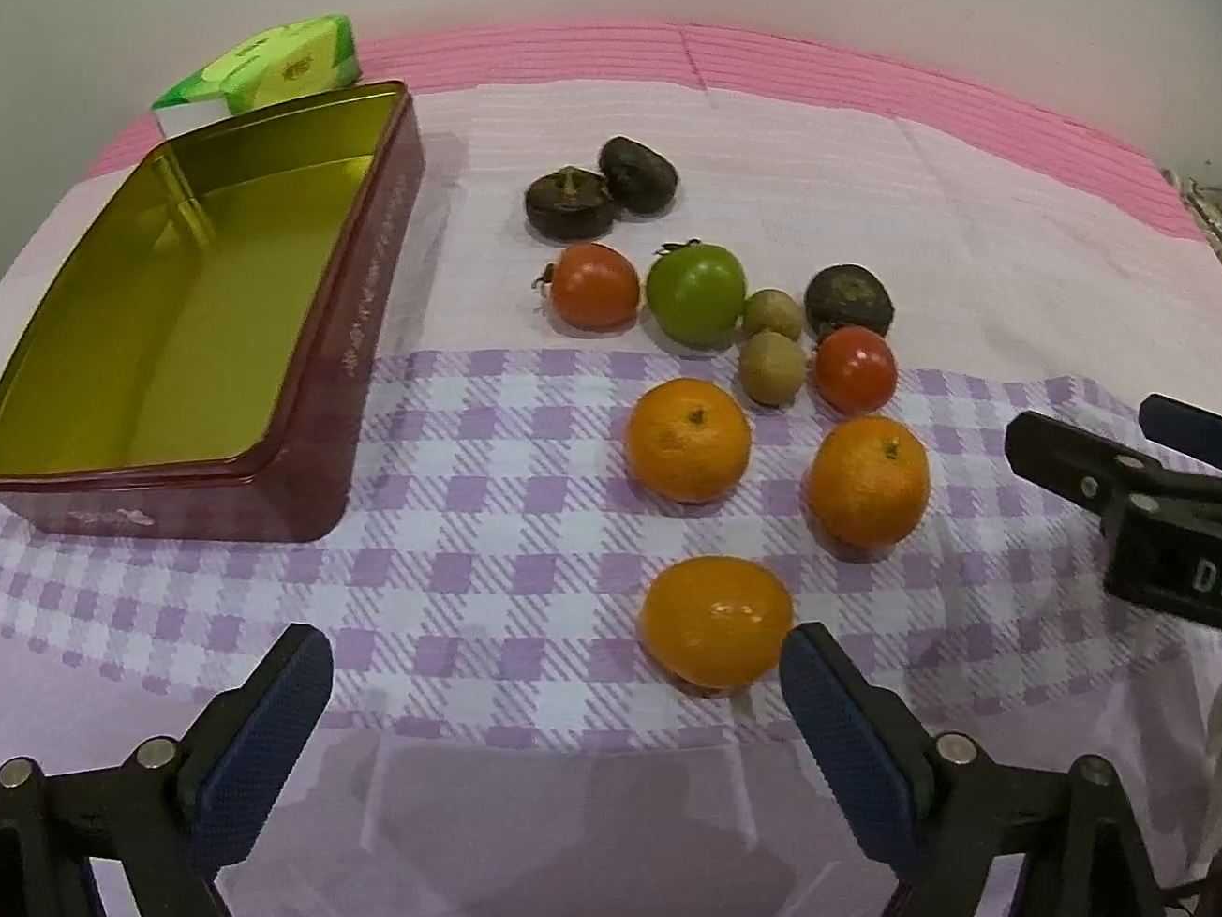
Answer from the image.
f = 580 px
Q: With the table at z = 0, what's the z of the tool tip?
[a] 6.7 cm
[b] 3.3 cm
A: b
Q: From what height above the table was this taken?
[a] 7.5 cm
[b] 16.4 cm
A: b
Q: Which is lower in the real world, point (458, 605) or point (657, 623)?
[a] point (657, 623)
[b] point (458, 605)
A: b
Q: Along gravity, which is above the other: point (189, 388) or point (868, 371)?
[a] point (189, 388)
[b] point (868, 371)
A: b
